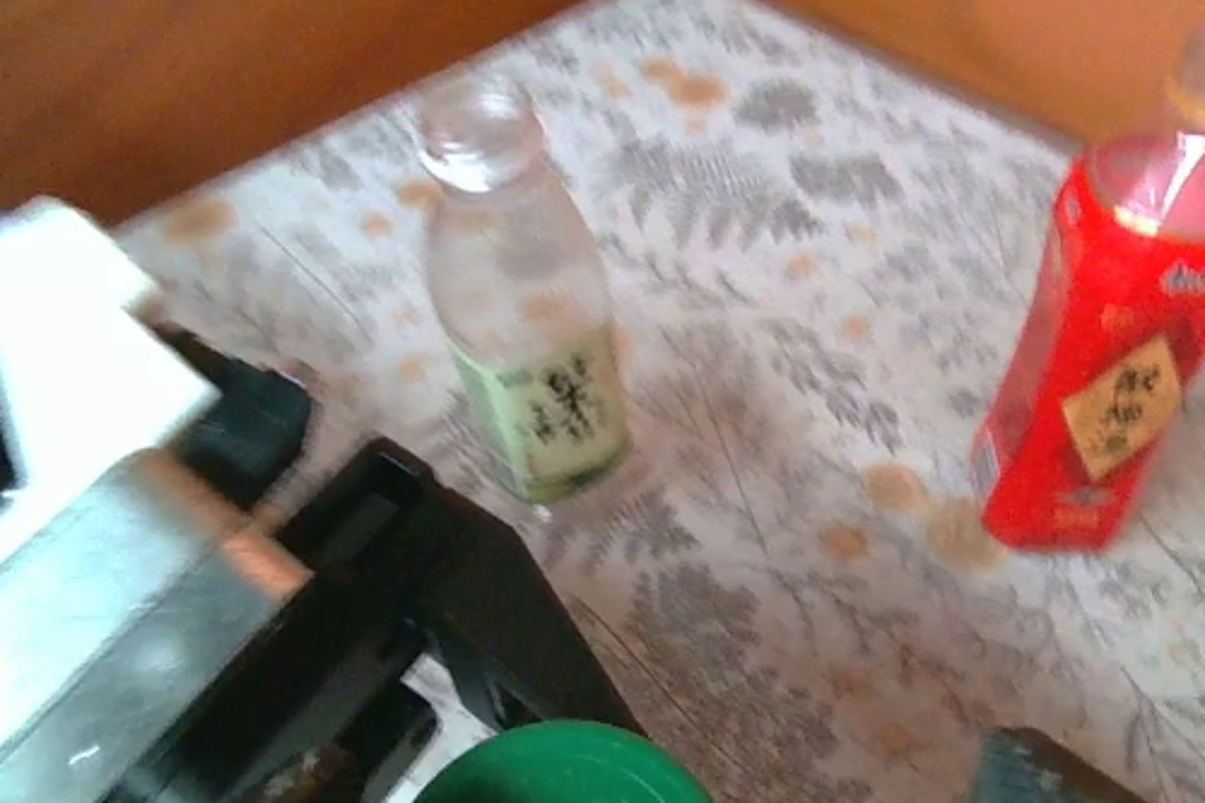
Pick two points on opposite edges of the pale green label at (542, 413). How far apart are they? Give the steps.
Actual span ≈ 5.8 cm
Edge pixels: (481, 426), (623, 397)
Span in pixels = √((623 − 481)² + (426 − 397)²) = 145 px
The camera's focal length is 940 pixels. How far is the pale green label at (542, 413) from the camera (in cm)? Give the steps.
Distance from the camera = focal length × actual span ÷ span in pixels = 940 × 5.8 ÷ 145 = 37.6 cm
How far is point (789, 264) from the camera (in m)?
0.534
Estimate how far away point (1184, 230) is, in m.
0.274
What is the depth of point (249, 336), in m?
0.529
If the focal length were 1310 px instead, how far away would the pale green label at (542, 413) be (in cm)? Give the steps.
Distance from the camera = focal length × actual span ÷ span in pixels = 1310 × 5.8 ÷ 145 = 52.4 cm
